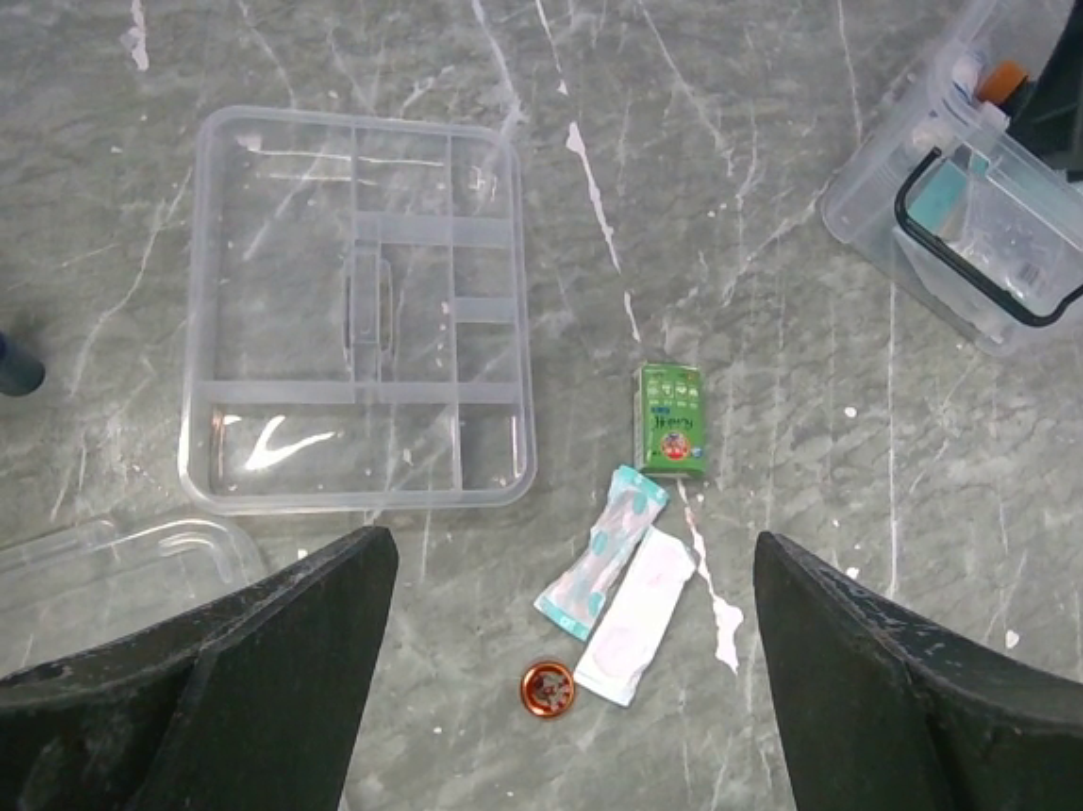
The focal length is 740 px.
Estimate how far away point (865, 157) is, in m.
0.42
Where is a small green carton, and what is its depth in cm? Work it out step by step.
Pixel: (668, 400)
Opposite edges: (670, 364), (670, 476)
Apparent size = 476 − 364 = 112 px
Real size ≈ 5.9 cm
Depth = focal length × real size ÷ apparent size = 740 × 5.9 ÷ 112 = 39.0 cm
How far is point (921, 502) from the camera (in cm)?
43.1
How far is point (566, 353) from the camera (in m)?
0.40
